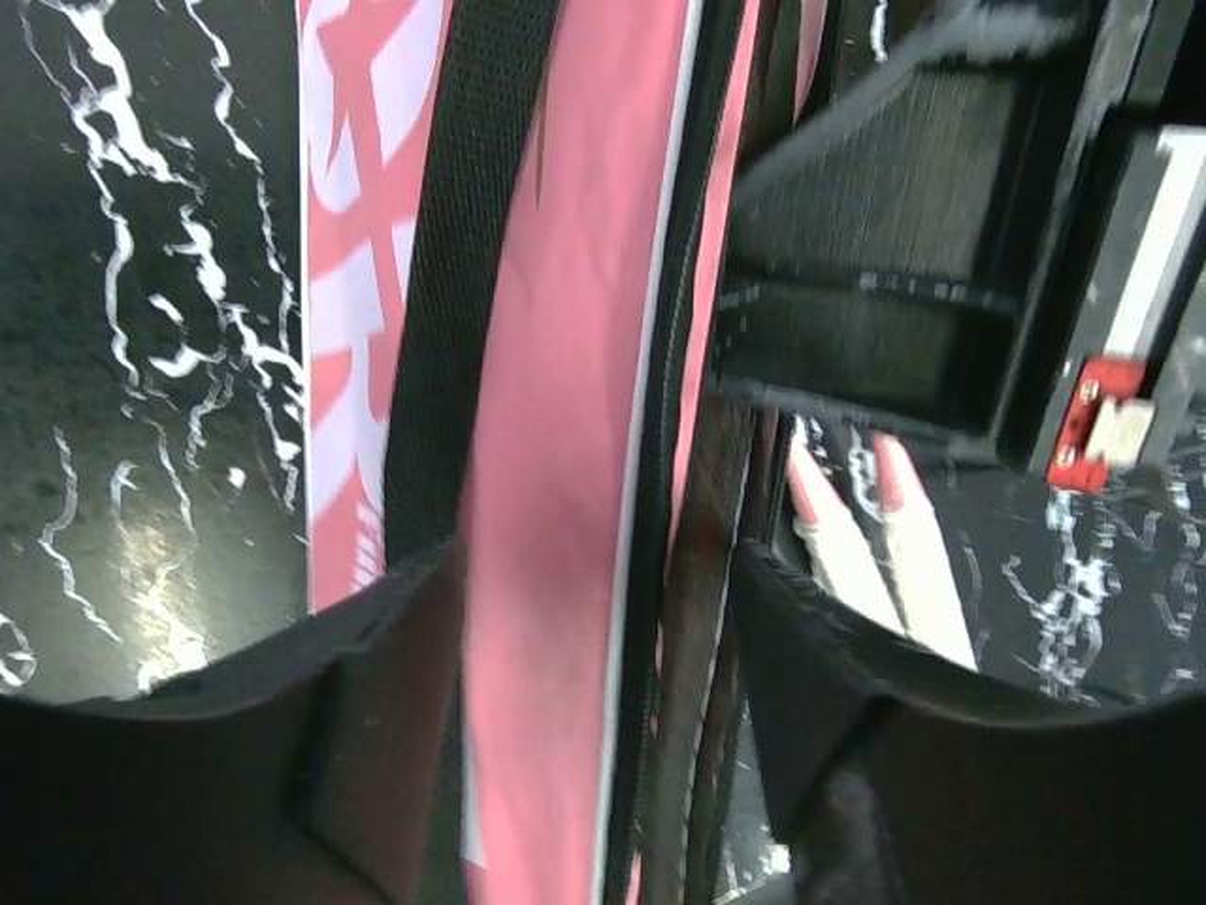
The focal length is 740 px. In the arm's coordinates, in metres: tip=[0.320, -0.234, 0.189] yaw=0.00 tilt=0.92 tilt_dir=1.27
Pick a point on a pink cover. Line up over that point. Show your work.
Pink cover: pixel (524, 460)
Going straight down, the gripper lands at: (596, 554)
Offset right in the picture ≈ -0.015 m
Offset up in the picture ≈ 0.019 m
Picture right, in the arm's axes = (cos(yaw), sin(yaw)) = (cos(0.00), sin(0.00)) = (1.000, 0.000)
Picture up, in the arm's axes = (-sin(yaw), cos(yaw)) = (0.000, 1.000)
Move = offset right × picture right + offset up × picture up = -0.015 × (1.000, 0.000) + 0.019 × (0.000, 1.000) = (-0.015, 0.019) m
Target = tip + move = (0.320, -0.234) + (-0.015, 0.019) = (0.305, -0.215) m
Length of the move = √((-0.015)² + 0.019²) = 0.024 m
Already lined up (within 0.02 m)? 0.024 ≥ 0.02, so no
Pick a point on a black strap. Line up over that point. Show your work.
Black strap: pixel (462, 198)
Going straight down, the gripper lands at: (596, 554)
Offset right in the picture ≈ -0.027 m
Offset up in the picture ≈ 0.069 m
Picture right, in the arm's axes = (cos(yaw), sin(yaw)) = (cos(0.00), sin(0.00)) = (1.000, 0.000)
Picture up, in the arm's axes = (-sin(yaw), cos(yaw)) = (0.000, 1.000)
Move = offset right × picture right + offset up × picture up = -0.027 × (1.000, 0.000) + 0.069 × (0.000, 1.000) = (-0.027, 0.069) m
Target = tip + move = (0.320, -0.234) + (-0.027, 0.069) = (0.293, -0.165) m
Length of the move = √((-0.027)² + 0.069²) = 0.074 m
Already lined up (within 0.02 m)? 0.074 ≥ 0.02, so no
